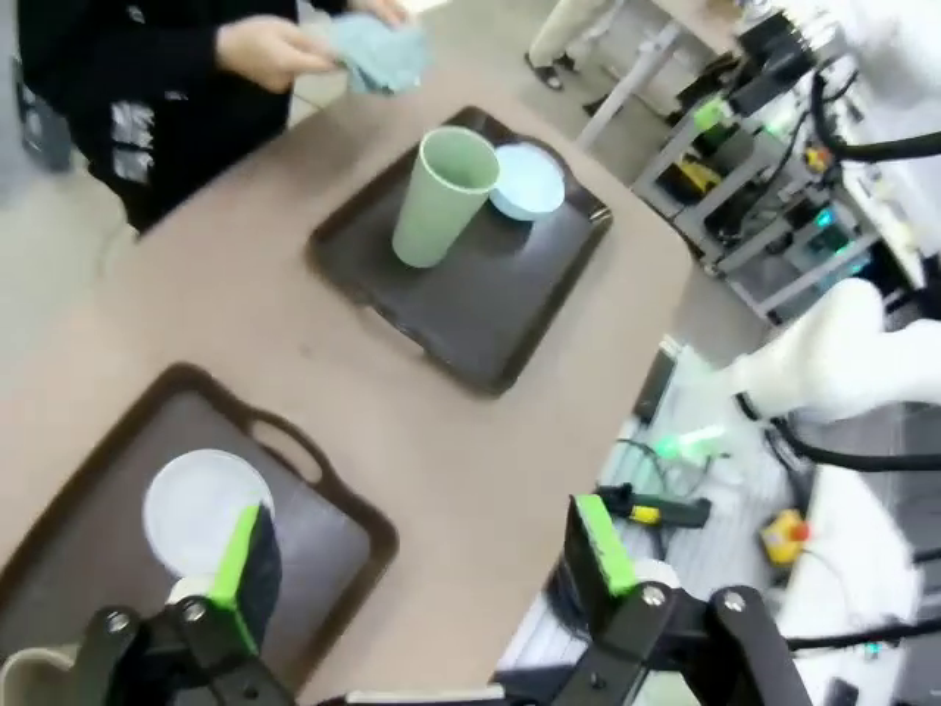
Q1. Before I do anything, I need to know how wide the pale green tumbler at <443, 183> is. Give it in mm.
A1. Looks like 75 mm.

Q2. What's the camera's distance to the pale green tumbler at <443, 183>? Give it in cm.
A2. 48.7 cm from the camera.

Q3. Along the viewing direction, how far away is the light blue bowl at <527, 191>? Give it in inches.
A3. Depth: 26.8 in.

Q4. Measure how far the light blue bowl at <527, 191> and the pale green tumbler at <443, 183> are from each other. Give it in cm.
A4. 22.7 cm or so.

